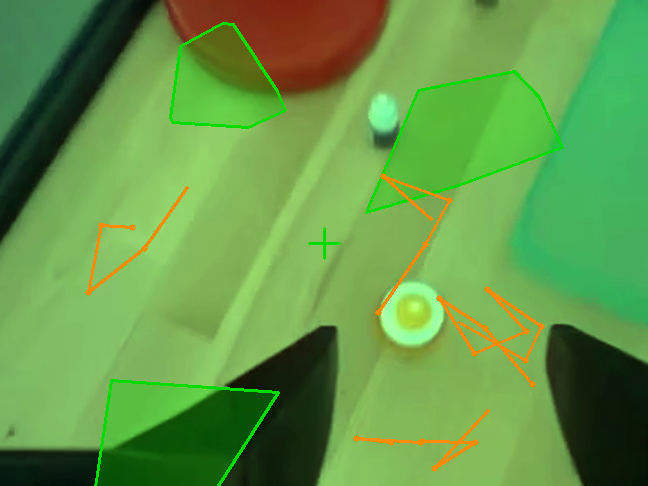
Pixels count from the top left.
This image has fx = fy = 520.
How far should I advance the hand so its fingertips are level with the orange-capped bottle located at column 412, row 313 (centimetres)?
About 17.5 cm
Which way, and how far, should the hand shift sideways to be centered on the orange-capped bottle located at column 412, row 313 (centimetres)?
0.5 cm left
